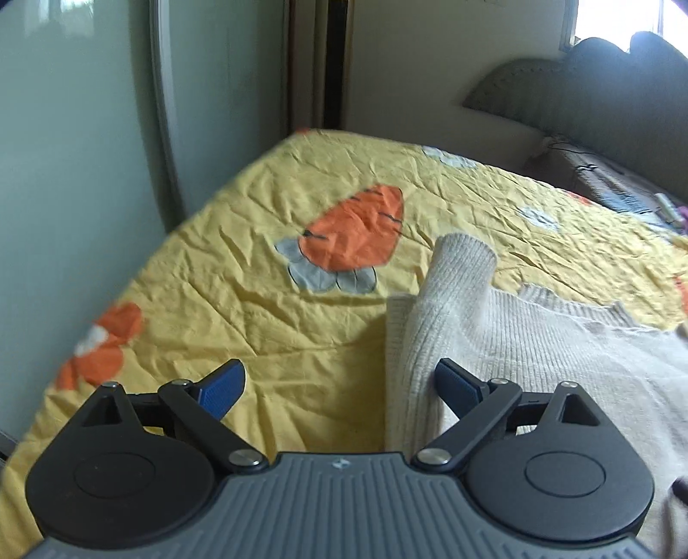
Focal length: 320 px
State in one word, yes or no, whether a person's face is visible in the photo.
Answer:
No
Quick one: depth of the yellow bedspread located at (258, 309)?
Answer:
~237 millimetres
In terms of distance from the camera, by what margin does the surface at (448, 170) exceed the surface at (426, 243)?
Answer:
~163 millimetres
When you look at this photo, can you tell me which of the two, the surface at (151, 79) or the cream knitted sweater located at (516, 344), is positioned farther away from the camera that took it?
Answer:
The surface at (151, 79)
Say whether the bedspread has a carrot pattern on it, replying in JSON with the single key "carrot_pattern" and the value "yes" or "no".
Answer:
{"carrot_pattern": "yes"}
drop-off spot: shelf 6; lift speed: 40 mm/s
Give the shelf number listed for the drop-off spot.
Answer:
Shelf 6
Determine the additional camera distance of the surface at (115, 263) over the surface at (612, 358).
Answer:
~367 millimetres
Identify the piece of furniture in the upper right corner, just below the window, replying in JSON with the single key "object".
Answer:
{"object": "headboard"}
